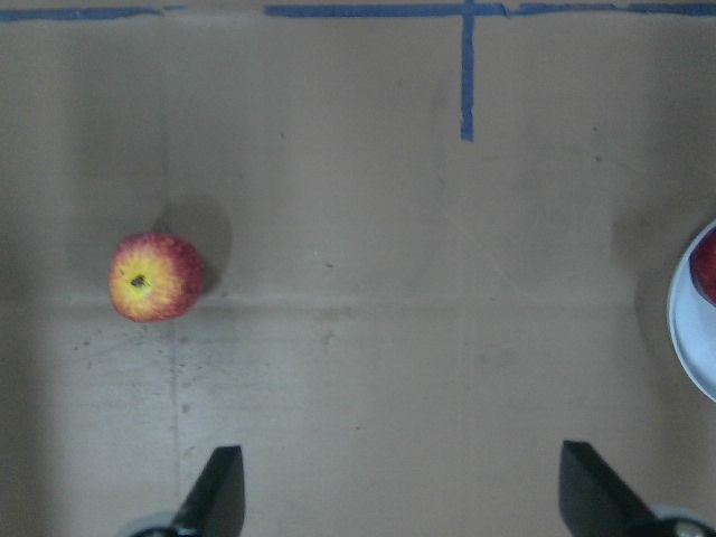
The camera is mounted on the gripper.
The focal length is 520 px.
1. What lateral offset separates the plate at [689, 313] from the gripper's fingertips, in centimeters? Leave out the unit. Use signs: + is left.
-26
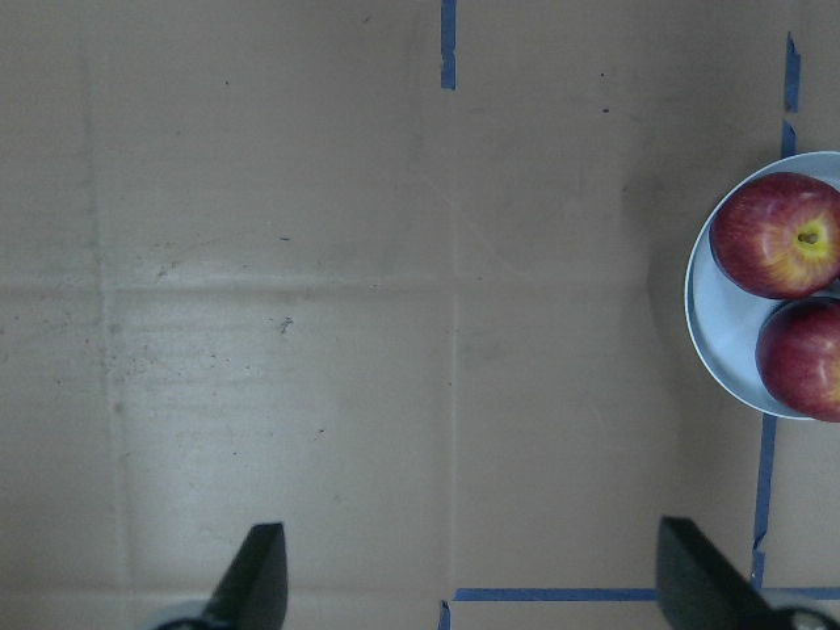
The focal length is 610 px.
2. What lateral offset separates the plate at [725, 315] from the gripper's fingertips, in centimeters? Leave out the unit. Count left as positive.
-20
